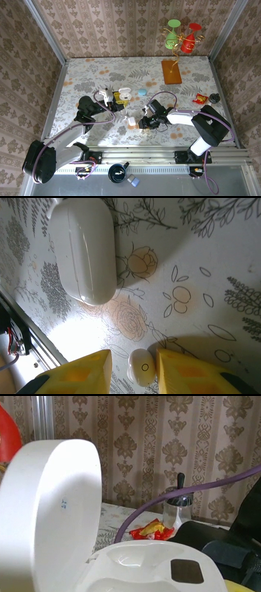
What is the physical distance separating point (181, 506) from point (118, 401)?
13.62 inches

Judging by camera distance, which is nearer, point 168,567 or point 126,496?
point 168,567

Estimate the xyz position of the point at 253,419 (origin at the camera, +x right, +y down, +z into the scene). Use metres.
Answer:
(0.292, -0.175, 0.663)

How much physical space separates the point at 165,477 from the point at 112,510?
16.9cm

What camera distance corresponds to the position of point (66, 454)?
7.2 centimetres

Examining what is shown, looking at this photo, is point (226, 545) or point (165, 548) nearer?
point (165, 548)

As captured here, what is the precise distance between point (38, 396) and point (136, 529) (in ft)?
1.562

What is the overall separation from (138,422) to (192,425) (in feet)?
0.476

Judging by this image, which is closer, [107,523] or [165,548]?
[165,548]

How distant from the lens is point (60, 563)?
0.070 m

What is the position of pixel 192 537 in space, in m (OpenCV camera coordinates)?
(0.049, 0.034, 0.224)

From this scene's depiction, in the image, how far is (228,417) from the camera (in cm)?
68.2

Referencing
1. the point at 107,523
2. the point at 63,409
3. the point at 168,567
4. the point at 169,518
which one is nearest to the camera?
the point at 168,567

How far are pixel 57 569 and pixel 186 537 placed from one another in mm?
174

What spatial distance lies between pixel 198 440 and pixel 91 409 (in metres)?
0.309

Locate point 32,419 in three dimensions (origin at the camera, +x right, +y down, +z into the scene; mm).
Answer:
(-284, -214, 847)

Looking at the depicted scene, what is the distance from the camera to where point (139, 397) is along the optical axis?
74.8 centimetres

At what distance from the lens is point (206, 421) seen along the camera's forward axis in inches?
27.75

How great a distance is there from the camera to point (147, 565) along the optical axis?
0.253ft

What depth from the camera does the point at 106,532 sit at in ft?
2.192

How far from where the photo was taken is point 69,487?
3.02 inches

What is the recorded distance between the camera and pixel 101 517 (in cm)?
73.6

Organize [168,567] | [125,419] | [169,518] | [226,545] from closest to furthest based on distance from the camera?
[168,567]
[226,545]
[169,518]
[125,419]
